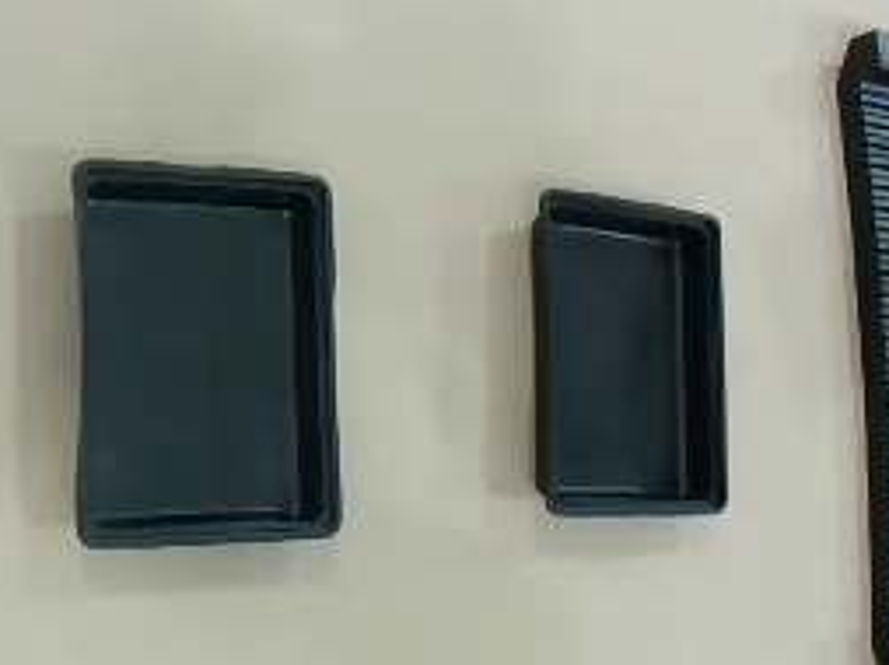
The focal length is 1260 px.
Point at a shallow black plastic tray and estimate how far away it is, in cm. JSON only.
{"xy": [208, 264], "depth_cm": 65.3}
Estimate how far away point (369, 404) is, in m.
0.693
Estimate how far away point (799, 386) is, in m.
0.826
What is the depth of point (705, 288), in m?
0.763
